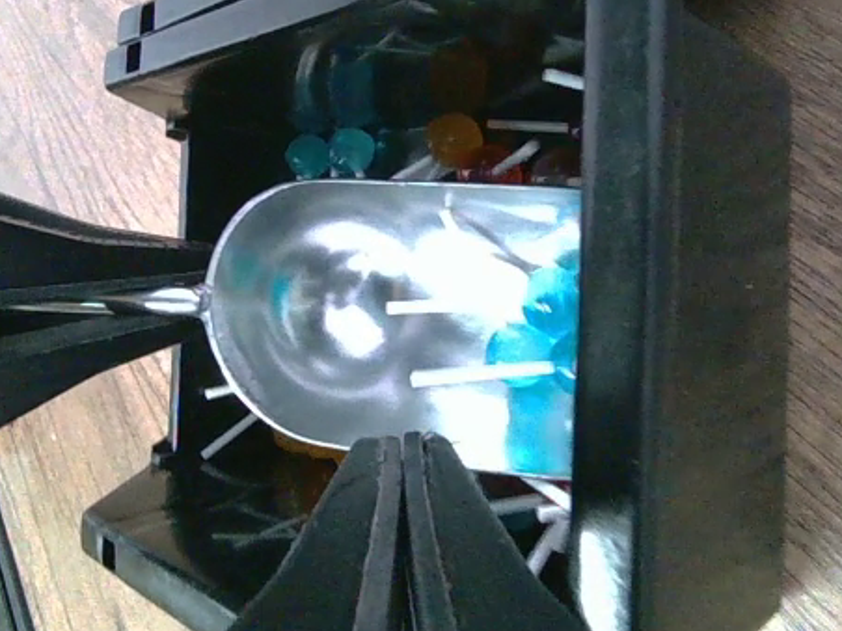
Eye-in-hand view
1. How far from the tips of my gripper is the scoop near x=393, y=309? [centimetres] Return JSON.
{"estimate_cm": 7.0}
